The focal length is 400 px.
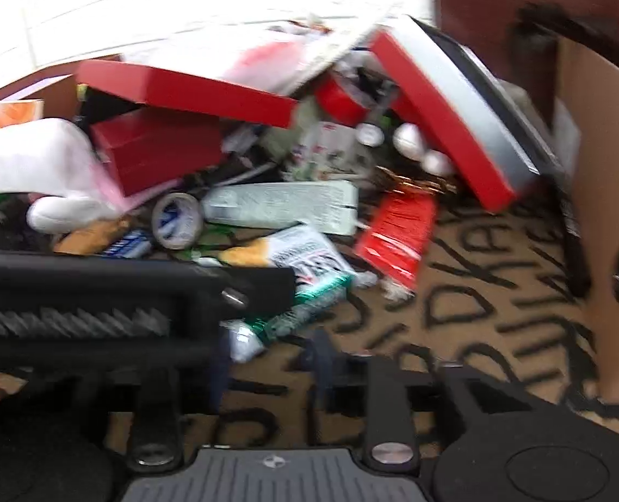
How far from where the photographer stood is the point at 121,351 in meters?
0.07

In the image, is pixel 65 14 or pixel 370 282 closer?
pixel 370 282

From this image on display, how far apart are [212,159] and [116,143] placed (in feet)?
0.20

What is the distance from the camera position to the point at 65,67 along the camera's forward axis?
435mm

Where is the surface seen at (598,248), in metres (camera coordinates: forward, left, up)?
(0.179, -0.157, 0.000)

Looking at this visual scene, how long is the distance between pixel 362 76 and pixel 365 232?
0.452 ft

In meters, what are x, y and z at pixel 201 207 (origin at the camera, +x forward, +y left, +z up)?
(0.260, 0.071, 0.029)

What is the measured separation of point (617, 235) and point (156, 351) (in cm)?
19.6

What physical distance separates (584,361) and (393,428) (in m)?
0.15

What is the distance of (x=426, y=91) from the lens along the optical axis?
223mm

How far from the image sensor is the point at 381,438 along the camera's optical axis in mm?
65

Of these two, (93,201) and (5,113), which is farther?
(5,113)

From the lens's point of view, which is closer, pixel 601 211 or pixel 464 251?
pixel 601 211

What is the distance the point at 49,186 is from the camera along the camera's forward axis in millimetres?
183

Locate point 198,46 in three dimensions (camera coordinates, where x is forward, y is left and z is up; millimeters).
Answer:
(243, 73, 138)

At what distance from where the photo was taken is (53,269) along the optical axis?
0.06 m

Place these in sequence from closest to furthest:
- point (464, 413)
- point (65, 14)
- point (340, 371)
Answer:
point (464, 413) → point (340, 371) → point (65, 14)

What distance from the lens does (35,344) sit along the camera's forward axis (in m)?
0.06

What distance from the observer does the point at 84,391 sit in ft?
0.23

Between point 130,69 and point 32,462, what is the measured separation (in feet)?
0.60

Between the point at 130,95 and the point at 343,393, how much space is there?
165 millimetres

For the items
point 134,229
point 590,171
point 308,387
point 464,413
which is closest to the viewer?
point 464,413

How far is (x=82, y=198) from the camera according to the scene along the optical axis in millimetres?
182
